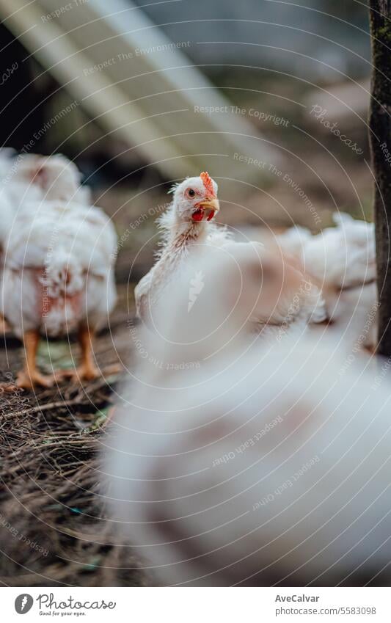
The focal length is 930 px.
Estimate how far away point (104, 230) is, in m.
1.30
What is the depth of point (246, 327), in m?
1.10
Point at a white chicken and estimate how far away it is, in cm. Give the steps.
Position in the image: (202, 241)
Endpoints: (161, 224), (322, 319)
Size in pixels = √((322 − 161)² + (319 − 224)²) = 187 px
True size ≈ 22.3 cm
Distance from the camera = focal length × true size / size in pixels = 930 × 22.3 / 187 = 110.9 cm
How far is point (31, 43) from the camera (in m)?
1.39
